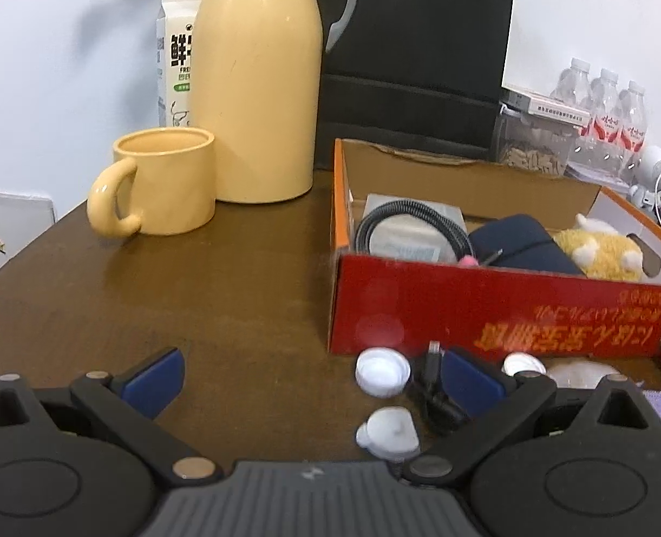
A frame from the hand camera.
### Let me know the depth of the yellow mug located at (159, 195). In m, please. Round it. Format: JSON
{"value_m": 0.31}

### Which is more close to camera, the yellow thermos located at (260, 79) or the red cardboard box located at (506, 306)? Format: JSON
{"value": "red cardboard box"}

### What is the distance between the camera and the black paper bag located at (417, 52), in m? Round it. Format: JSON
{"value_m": 0.44}

